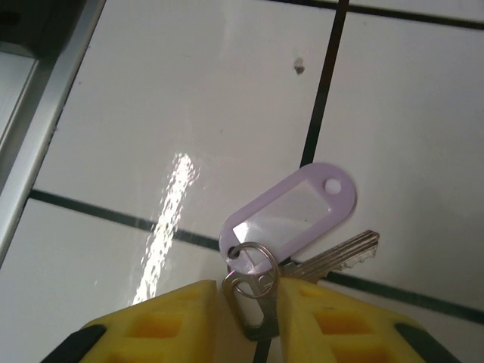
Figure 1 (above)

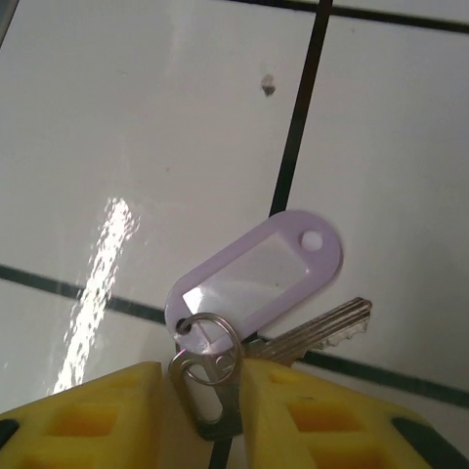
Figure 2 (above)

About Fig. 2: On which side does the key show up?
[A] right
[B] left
[A] right
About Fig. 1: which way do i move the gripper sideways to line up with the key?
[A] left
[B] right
[B] right
